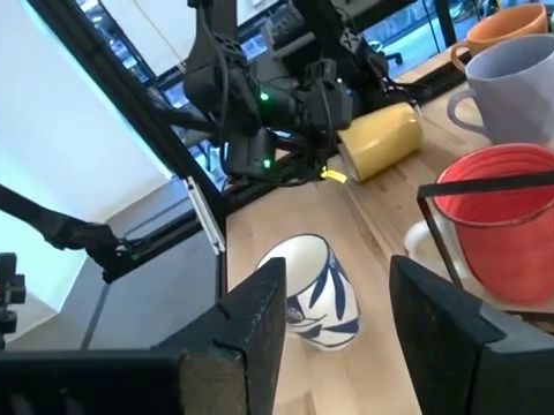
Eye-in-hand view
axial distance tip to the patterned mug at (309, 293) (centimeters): 18.6
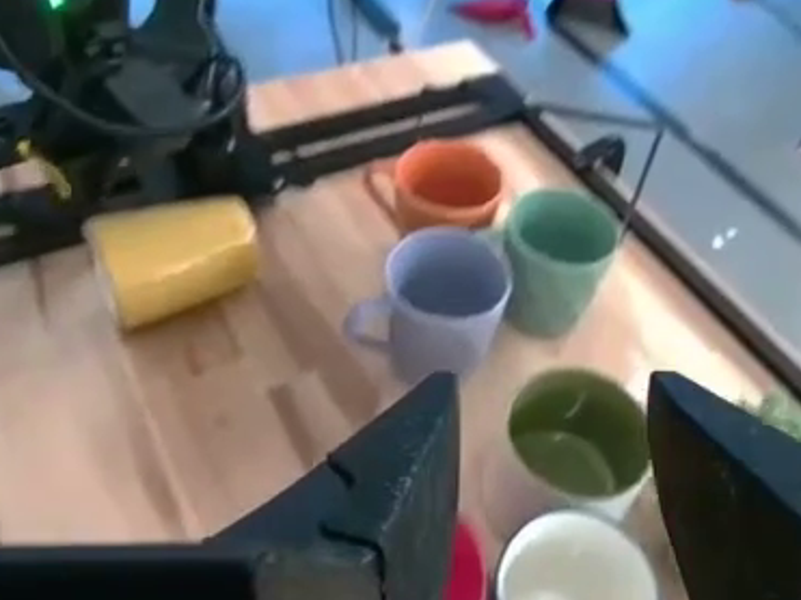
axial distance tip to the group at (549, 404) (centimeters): 31.4
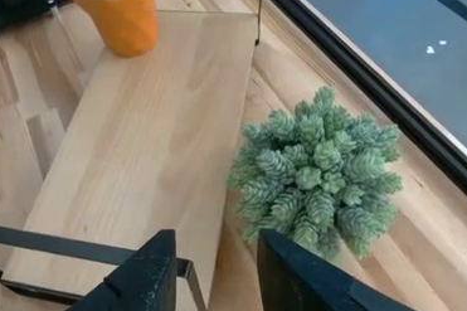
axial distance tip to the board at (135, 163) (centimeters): 31.9
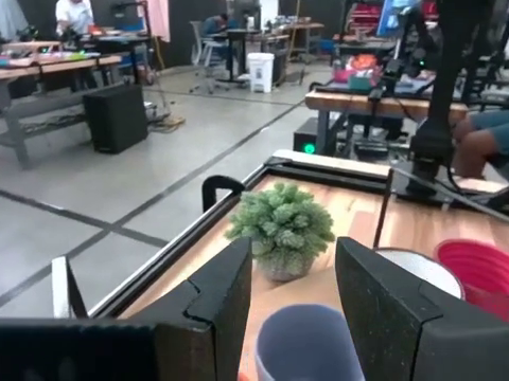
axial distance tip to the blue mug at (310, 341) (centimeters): 14.3
